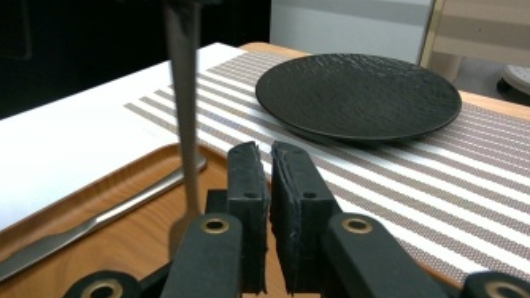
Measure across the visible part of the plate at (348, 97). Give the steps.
Real size ≈ 19.9 cm
Opposite edges: (257, 98), (459, 98)
Size in pixels = 459 - 257 = 202 px
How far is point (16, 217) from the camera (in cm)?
26.6
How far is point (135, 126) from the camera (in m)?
0.376
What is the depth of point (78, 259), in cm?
22.7
